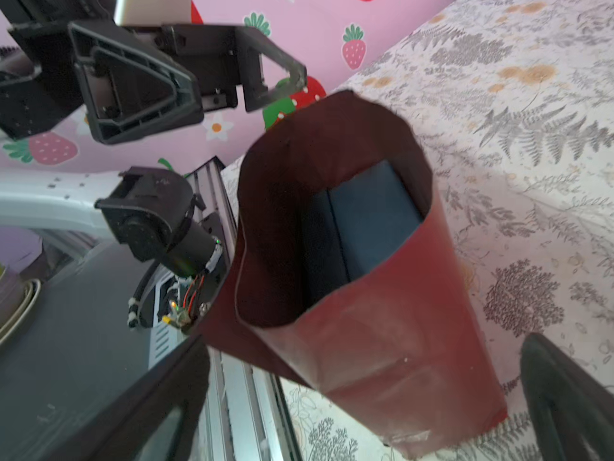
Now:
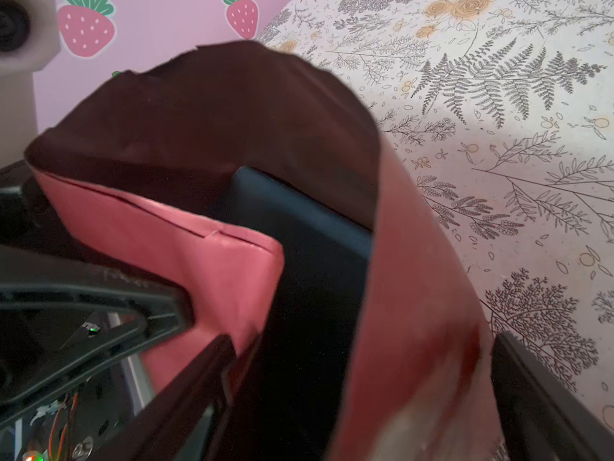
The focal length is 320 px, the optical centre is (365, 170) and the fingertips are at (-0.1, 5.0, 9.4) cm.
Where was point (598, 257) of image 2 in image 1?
[582, 260]
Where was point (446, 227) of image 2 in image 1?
[478, 224]
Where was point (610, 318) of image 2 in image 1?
[579, 298]
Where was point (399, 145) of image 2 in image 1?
[456, 165]
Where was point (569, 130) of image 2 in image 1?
[587, 176]
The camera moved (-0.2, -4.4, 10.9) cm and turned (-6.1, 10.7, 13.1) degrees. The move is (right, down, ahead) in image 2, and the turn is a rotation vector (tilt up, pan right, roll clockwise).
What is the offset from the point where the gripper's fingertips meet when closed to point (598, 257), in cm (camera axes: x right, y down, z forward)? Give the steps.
Match in image 1: (582, 260)
Lens distortion: small
With the camera's turn undone = (582, 260) rotated by (6.1, -10.7, -13.1) degrees = (511, 178)
Shift in x = 511 − 598 = -87 px
Pixels from centre = 511 − 365 = 146 px
Depth = (focal length × move right − pixels from centre × move ahead) ÷ shift = (320 × (-0.2) − 146 × 10.9) ÷ (-87) = (-64 − 1591.4) ÷ (-87) = -1655.4 ÷ (-87) = 19.0 cm
Right of the camera ≈ 13.9 cm
Down from the camera ≈ 4.9 cm
Offset = (right, down, depth) − fingertips = (13.9, 4.9, 19.0) − (-0.1, 5.0, 9.4) = (14.0, -0.1, 9.6) cm
Would closing now pinch that exact spot? no
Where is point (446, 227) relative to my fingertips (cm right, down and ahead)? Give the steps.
Match in image 1: (478, 224)
Lens distortion: small
With the camera's turn undone = (478, 224) rotated by (6.1, -10.7, -13.1) degrees = (419, 169)
Shift in y = 169 − 227 = -58 px
Pixels from centre = 169 − 170 = -1 px
Depth = (focal length × move down − pixels from centre × move ahead) ÷ shift = (320 × (-4.4) − (-1) × 10.9) ÷ (-58) = (-1408 − (-10.9)) ÷ (-58) = -1397.1 ÷ (-58) = 24.1 cm
Right of the camera ≈ 6.1 cm
Down from the camera ≈ 4.0 cm
Offset = (right, down, depth) − fingertips = (6.1, 4.0, 24.1) − (-0.1, 5.0, 9.4) = (6.2, -1.0, 14.7) cm
Would closing now pinch that exact spot? no
